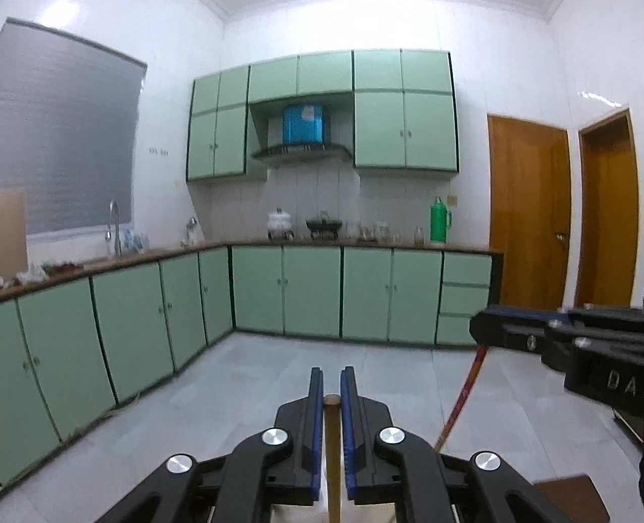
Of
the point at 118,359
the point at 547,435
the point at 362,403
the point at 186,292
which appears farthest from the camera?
the point at 186,292

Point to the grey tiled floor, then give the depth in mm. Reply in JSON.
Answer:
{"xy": [250, 382], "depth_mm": 1711}

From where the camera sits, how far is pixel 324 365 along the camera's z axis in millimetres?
1961

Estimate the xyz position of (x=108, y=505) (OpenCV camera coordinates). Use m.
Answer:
(-0.810, 0.856, 0.651)

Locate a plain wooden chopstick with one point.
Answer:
(334,488)

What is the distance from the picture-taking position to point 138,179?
80.65 inches

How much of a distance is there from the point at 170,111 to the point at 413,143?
2.057 meters

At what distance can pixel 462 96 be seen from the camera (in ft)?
7.568

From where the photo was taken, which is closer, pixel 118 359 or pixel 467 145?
pixel 118 359

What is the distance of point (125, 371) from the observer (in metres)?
1.335

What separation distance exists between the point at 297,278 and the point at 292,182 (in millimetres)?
971

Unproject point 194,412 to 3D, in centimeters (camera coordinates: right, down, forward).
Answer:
(-66.6, 75.9, 135.9)

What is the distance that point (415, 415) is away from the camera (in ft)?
4.475

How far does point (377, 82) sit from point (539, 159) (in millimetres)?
1601

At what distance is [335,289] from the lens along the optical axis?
2287 mm

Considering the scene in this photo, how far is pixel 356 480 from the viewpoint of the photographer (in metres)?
0.061

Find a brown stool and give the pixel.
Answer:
(571,501)

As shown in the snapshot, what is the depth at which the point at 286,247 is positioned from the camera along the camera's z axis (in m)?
2.344

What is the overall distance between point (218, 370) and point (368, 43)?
10.154 ft

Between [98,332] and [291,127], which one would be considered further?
[291,127]
